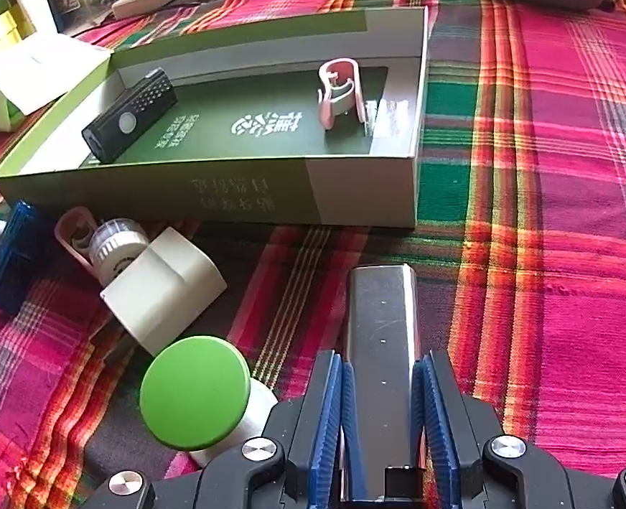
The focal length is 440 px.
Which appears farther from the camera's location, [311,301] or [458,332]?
[311,301]

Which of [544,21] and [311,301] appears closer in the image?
[311,301]

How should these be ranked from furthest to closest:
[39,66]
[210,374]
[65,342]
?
1. [39,66]
2. [65,342]
3. [210,374]

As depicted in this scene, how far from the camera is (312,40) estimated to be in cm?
25.9

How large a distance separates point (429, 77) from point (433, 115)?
0.04 metres

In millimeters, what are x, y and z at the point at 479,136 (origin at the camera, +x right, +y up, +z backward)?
(79, 58, -197)

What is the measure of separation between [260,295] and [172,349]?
0.164ft

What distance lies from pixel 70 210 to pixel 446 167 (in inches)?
7.25

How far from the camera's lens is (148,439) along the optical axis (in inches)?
5.31

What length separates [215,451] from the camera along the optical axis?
111 millimetres

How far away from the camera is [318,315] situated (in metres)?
0.15

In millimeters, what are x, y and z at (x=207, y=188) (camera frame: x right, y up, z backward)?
(-43, 27, -175)

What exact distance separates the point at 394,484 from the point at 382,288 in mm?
61

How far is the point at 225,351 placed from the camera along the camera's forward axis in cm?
11.7

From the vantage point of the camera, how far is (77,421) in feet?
0.47

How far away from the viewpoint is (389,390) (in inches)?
4.32

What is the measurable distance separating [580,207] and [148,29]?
0.47 meters

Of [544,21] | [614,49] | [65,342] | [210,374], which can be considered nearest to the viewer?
[210,374]

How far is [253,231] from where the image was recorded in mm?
186

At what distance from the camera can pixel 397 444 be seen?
100mm

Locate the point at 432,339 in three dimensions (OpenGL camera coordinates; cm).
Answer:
(3.8, -2.7, -13.7)

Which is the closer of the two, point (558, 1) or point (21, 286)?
point (21, 286)

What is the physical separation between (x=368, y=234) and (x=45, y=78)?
38.4 cm
